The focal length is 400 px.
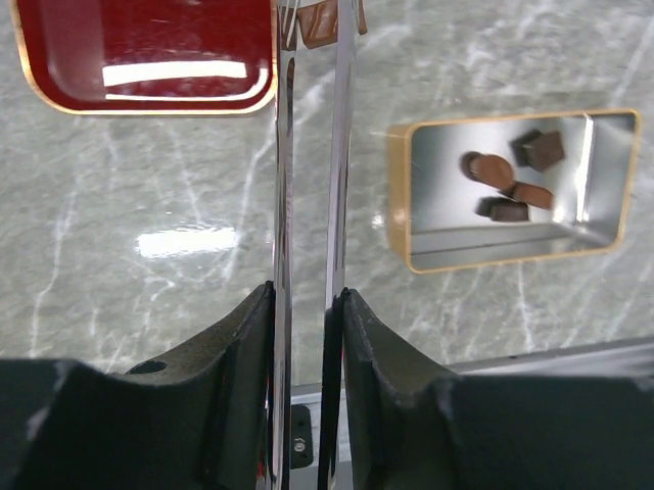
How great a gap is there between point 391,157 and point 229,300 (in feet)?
0.607

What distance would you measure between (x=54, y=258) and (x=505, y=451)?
37.1 centimetres

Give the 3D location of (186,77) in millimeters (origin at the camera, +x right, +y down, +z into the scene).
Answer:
(-103, -126, 294)

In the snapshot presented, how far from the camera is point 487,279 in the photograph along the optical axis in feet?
1.268

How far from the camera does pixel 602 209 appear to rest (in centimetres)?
35.4

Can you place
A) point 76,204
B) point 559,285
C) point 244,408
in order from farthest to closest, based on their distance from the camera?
point 559,285 → point 76,204 → point 244,408

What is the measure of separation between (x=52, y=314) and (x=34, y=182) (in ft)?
0.366

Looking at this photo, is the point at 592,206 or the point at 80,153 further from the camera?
the point at 592,206

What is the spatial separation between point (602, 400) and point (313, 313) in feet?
1.119

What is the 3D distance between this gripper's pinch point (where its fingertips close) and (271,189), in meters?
0.195

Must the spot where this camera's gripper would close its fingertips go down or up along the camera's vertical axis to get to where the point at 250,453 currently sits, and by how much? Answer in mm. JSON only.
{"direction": "down", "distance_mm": 32}

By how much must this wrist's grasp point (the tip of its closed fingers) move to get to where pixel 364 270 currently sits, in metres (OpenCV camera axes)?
(0.041, 0.003, 0.214)

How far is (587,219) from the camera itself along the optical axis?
0.375 meters

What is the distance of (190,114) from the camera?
0.302 metres

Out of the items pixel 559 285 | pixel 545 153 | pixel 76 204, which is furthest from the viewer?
pixel 559 285

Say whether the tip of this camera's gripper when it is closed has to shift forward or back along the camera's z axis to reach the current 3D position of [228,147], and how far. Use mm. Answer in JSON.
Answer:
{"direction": "forward", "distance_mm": 166}

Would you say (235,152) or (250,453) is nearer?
(250,453)

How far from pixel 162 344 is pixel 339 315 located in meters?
0.282

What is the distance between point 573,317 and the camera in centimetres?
41.6

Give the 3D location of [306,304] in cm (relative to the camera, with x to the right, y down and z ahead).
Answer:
(-1.8, 5.2, 36.5)

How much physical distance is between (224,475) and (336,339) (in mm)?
56

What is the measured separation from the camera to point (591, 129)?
351 millimetres

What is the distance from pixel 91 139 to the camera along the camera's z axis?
0.298 m

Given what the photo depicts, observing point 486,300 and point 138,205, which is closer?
point 138,205

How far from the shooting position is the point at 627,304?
0.421m

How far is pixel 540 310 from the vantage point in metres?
0.406

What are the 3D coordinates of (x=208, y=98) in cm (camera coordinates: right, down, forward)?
(-8.8, -11.2, 30.0)
